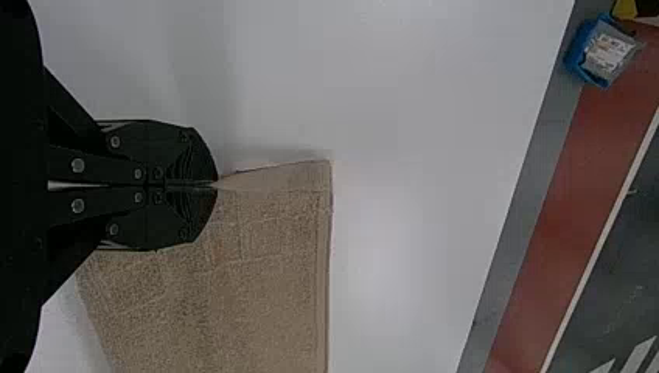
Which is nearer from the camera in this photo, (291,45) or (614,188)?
(291,45)

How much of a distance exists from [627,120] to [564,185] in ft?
1.798

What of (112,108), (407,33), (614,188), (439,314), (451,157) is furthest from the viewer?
(614,188)

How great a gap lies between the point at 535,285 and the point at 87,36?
265.1 centimetres

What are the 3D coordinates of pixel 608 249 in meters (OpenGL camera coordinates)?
(2.126, -0.491, -2.540)

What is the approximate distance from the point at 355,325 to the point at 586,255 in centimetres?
279.9

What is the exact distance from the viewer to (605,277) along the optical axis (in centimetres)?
273.2

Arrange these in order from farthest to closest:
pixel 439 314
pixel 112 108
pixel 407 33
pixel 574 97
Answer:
1. pixel 574 97
2. pixel 439 314
3. pixel 407 33
4. pixel 112 108

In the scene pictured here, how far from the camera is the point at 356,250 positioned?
306 mm

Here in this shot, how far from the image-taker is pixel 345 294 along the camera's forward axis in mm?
321

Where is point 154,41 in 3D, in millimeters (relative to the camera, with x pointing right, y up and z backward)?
(-99, 82, -190)

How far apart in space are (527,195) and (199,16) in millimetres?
1965

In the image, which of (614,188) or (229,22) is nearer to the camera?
(229,22)

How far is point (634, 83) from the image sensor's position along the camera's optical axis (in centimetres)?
184.9

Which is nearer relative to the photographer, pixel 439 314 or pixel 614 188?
pixel 439 314

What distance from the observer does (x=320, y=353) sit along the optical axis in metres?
0.321

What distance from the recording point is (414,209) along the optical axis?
12.43 inches

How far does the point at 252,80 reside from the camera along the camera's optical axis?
0.715ft

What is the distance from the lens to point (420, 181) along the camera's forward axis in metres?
0.306

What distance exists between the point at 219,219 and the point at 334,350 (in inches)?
7.96

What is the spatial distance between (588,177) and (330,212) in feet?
7.657

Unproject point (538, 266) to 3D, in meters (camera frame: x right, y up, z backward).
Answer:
(1.342, -0.524, -2.145)

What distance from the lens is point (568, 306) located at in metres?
2.622
